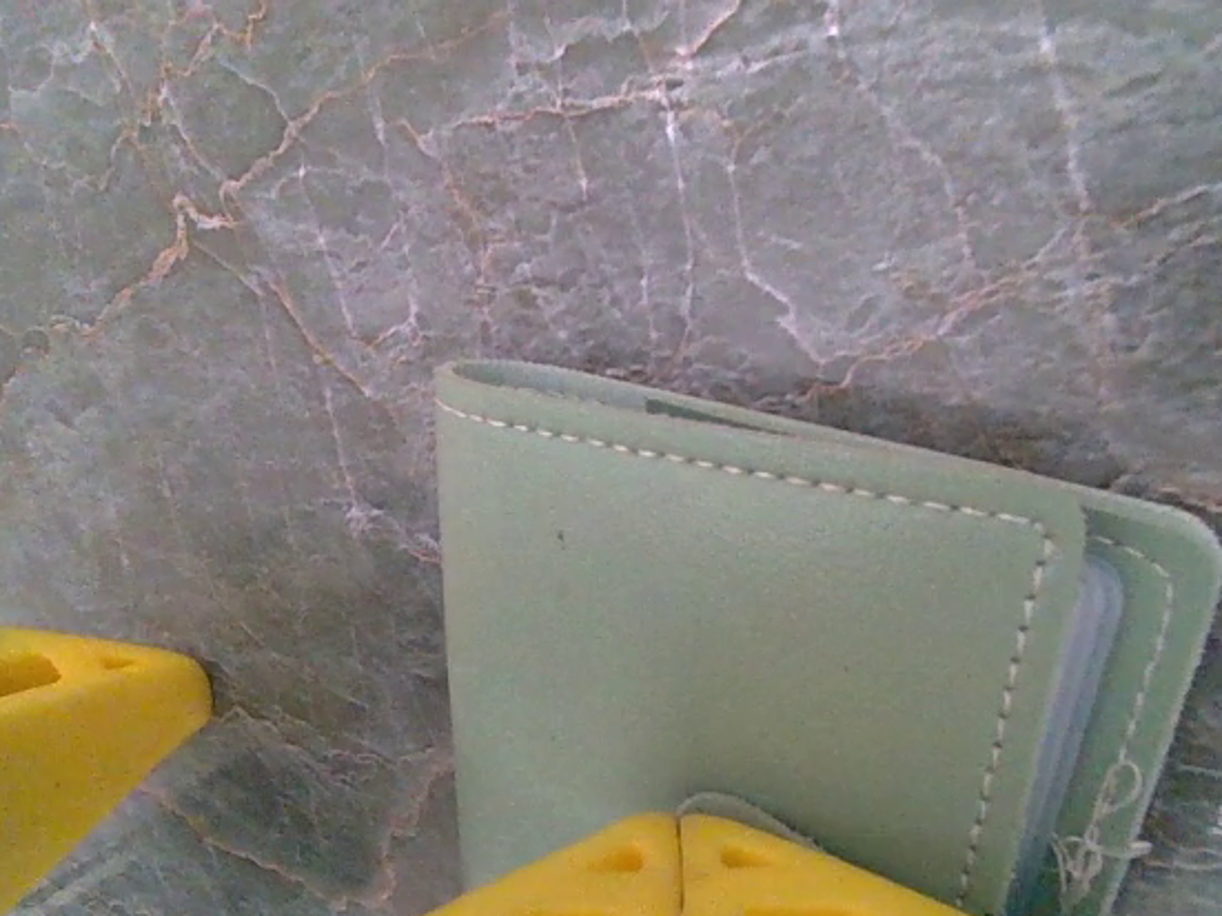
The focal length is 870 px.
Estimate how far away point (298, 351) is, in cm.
12.8
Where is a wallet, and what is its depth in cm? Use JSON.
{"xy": [919, 653], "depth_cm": 8.0}
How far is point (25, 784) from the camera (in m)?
0.148
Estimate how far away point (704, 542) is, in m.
0.088
